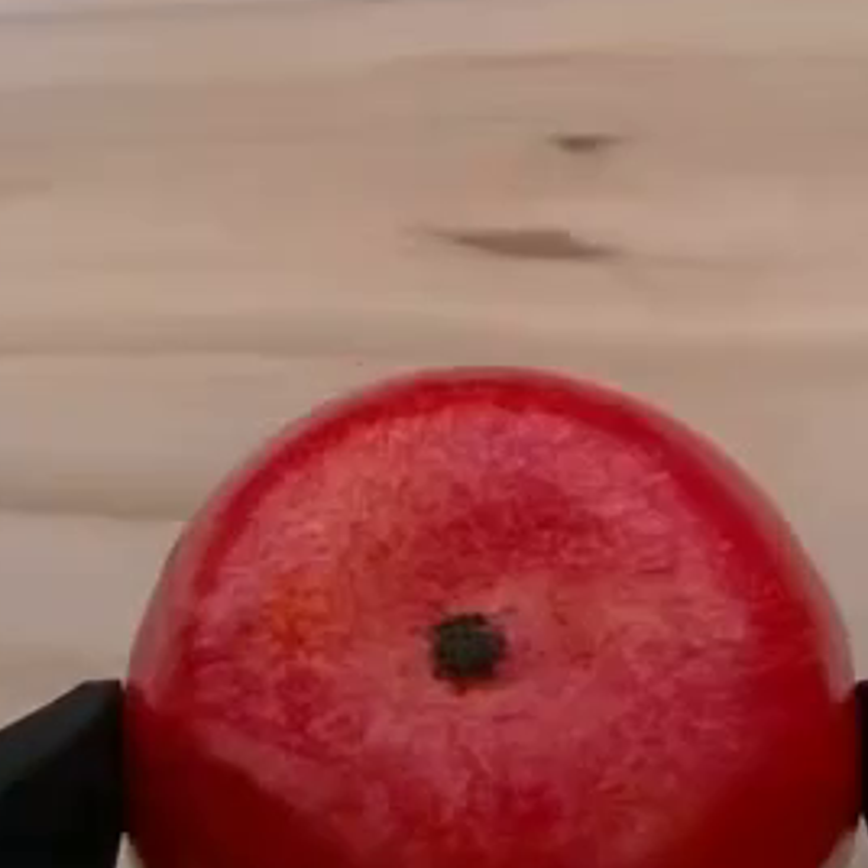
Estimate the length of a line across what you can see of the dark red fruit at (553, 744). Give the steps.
True span ≈ 6.4 cm
Edges: (131, 744), (856, 744)
Apparent span = 856 - 131 = 725 px
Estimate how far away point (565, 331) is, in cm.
17.1
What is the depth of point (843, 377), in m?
0.161
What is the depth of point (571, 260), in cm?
17.4
